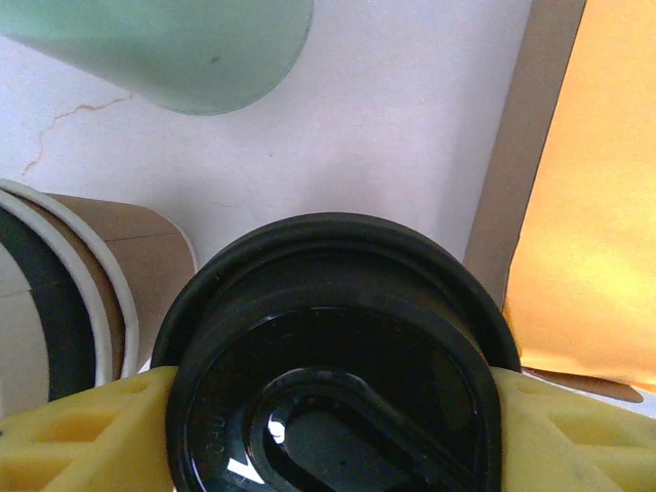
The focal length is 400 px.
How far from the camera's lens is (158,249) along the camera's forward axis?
0.16 m

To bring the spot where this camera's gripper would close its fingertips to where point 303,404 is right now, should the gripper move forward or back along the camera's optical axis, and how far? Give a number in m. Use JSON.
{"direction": "back", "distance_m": 0.019}

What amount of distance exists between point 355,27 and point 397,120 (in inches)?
1.81

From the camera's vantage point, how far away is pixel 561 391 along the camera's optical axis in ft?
0.26

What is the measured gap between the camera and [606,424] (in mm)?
70

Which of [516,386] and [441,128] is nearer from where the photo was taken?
[516,386]

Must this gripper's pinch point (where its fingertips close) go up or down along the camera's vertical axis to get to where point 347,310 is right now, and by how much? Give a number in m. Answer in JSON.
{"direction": "up", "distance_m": 0.022}

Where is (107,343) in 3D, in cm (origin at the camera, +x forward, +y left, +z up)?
(10.1, 5.5, -2.5)

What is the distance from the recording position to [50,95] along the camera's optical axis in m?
0.19

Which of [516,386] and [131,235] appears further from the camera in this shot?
[131,235]

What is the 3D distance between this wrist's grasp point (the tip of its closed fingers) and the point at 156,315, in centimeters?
7.5

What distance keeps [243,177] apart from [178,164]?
3.2 cm

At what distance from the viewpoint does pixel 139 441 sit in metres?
0.07

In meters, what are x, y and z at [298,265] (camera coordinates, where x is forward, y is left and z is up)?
(0.083, 0.006, -0.004)

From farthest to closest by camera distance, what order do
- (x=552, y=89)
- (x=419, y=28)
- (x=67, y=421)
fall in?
(x=419, y=28) → (x=552, y=89) → (x=67, y=421)

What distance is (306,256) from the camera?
87 mm

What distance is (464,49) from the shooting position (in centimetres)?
18.2

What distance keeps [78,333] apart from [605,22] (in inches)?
7.20

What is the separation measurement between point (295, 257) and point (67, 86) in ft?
0.57

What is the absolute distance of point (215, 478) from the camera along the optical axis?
79mm

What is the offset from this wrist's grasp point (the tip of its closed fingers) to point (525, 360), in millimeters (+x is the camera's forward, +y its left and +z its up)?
(52, -71, -8)

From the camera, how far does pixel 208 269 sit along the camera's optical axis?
0.09 m

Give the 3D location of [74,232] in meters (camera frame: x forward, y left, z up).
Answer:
(0.104, 0.065, 0.004)

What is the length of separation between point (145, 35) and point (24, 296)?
0.07 meters

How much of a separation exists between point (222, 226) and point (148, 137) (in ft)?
0.18

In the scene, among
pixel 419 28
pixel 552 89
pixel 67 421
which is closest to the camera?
pixel 67 421
